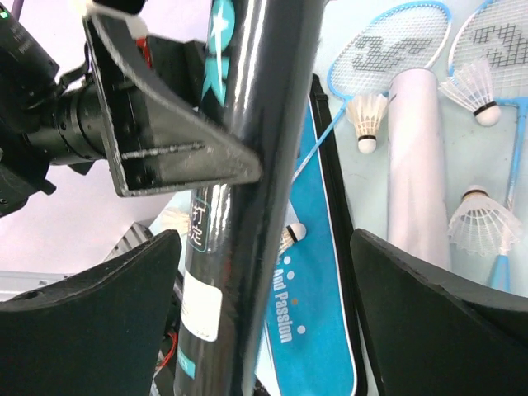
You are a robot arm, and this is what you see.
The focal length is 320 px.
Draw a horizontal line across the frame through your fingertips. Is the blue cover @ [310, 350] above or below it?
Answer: below
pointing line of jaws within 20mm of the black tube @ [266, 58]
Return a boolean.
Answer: false
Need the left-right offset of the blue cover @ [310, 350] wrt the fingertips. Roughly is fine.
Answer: right: 52mm
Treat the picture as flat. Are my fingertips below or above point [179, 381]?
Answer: above
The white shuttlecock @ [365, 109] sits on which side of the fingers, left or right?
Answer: right
